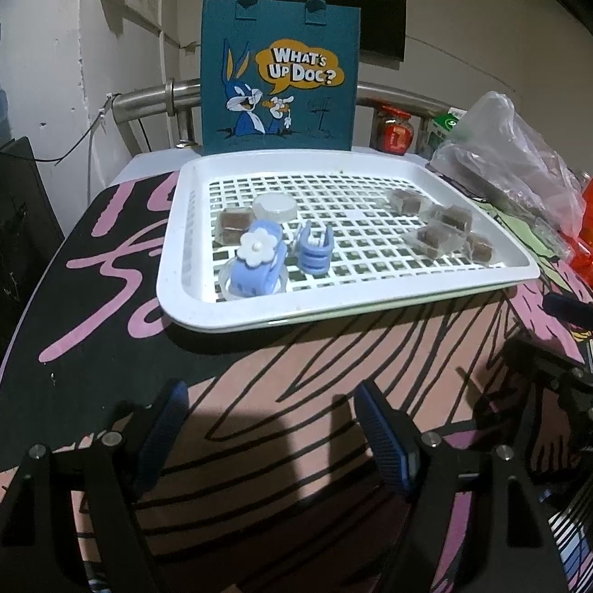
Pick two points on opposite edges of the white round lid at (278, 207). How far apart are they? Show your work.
Physical size ≈ 3.8 cm
Edge pixels: (251, 206), (297, 209)
Size in the image = √((297 - 251)² + (209 - 206)²) = 46 px
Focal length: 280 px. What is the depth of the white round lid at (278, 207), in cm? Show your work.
Distance from the camera = focal length × physical size / size in the image = 280 × 3.8 / 46 = 23.1 cm
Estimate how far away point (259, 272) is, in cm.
14.7
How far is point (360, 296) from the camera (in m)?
0.13
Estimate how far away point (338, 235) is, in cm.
21.6
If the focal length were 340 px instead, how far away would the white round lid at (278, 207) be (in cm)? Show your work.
Distance from the camera = focal length × physical size / size in the image = 340 × 3.8 / 46 = 28.1 cm
